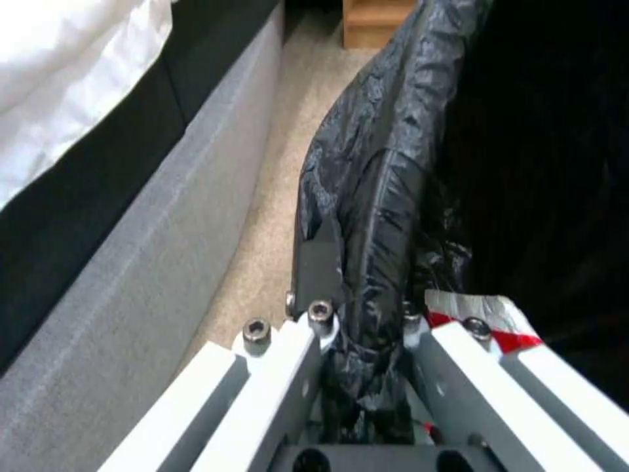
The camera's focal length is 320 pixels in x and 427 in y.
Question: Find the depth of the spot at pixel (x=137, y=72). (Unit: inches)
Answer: roughly 12 inches

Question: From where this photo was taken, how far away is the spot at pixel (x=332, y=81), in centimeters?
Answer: roughly 90 centimeters

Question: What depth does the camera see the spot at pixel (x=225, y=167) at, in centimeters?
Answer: roughly 51 centimeters

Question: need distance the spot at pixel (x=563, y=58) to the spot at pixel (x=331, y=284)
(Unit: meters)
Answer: roughly 0.16 meters

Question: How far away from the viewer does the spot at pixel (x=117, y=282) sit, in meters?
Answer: roughly 0.33 meters

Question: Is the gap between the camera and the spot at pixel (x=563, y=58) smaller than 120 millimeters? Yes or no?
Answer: no

